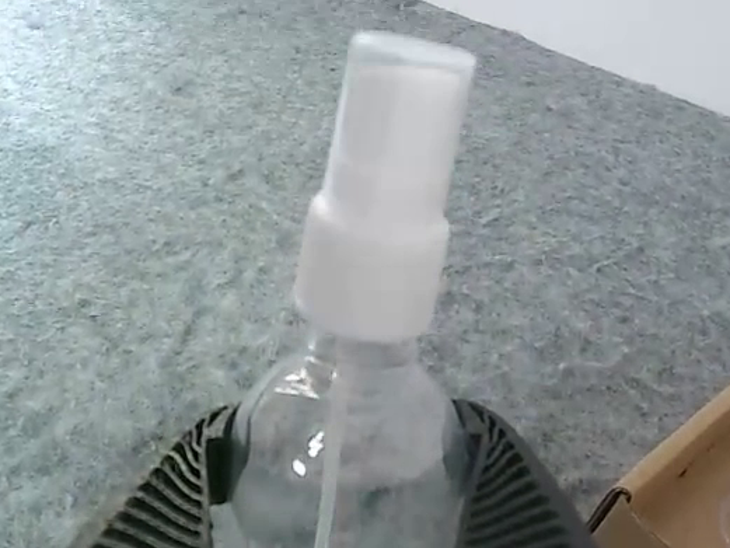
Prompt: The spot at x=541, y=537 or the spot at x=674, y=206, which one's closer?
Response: spot at x=541, y=537

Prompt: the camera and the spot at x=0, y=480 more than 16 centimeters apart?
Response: Yes

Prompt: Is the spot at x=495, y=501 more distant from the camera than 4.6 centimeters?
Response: Yes

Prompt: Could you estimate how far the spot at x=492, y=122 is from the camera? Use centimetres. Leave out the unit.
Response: 45.3

